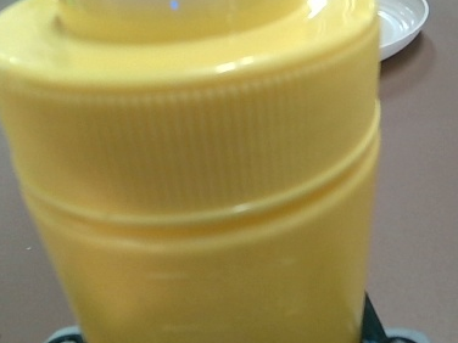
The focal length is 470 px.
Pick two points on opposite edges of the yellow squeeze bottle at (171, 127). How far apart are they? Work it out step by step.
Physical span ≈ 5.3 cm
Endpoints: (4, 127), (379, 127)
Span in the image = 379 - 4 = 375 px
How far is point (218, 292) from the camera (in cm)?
6.7
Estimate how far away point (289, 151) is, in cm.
6.1
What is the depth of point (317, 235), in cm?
6.8
